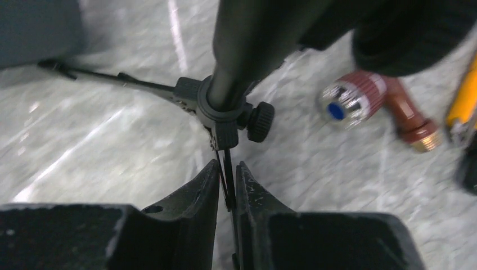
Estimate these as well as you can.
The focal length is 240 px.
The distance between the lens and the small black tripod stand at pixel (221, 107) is 107 mm.
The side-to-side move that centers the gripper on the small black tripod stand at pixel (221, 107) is 1 mm to the left.
